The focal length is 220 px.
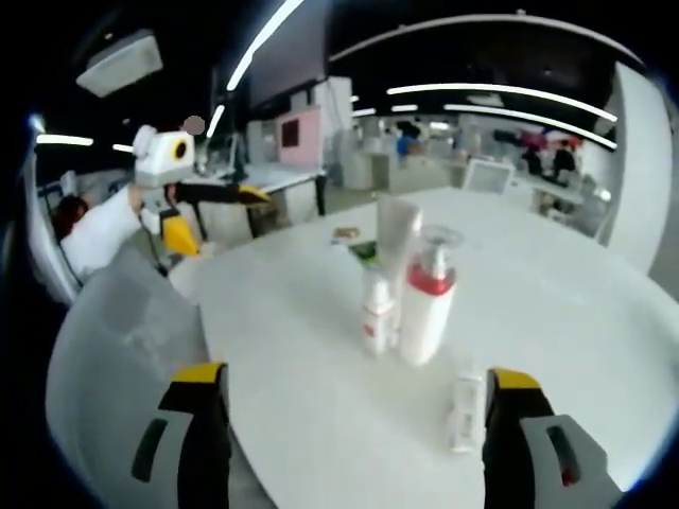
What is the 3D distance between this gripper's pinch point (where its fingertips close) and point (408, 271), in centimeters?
10.2

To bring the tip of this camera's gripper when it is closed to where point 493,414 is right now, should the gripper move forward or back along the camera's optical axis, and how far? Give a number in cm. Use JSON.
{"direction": "back", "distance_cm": 6.6}

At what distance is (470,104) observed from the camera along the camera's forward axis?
2.722 m

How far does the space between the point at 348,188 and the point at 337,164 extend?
483 millimetres

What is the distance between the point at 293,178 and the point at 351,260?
1.293 feet

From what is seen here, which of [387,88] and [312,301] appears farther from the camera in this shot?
[387,88]

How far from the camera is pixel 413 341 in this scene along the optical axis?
0.228 meters

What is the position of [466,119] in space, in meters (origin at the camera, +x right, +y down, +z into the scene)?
(1.905, -2.496, 2.892)

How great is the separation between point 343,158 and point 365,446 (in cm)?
406.4

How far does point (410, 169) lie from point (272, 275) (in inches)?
106.86

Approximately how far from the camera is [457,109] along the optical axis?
2888 millimetres

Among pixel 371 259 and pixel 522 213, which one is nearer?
pixel 371 259

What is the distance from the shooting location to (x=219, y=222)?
5.174 feet

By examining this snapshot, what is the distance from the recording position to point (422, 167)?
2.545 metres

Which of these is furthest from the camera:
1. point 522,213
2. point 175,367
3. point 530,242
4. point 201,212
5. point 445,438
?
point 201,212

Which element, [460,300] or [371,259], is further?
[371,259]

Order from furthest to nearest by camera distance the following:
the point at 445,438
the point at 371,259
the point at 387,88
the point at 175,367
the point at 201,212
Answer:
the point at 387,88 → the point at 201,212 → the point at 371,259 → the point at 175,367 → the point at 445,438

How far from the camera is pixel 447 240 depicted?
0.177 metres

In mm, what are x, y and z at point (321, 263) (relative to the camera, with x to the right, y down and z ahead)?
(-67, -5, 467)

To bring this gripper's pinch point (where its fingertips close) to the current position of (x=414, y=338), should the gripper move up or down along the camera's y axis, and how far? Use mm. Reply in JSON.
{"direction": "down", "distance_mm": 22}

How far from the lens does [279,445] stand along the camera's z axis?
0.167 m

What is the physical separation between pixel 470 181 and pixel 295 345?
5.755ft

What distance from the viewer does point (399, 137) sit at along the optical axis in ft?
8.984

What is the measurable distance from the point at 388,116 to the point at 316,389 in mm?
4477

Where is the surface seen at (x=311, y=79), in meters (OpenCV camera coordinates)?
(-0.118, -0.518, 0.457)

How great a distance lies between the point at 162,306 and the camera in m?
0.292

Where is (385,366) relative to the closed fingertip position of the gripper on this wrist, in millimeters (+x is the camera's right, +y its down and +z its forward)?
(27, 67, 127)
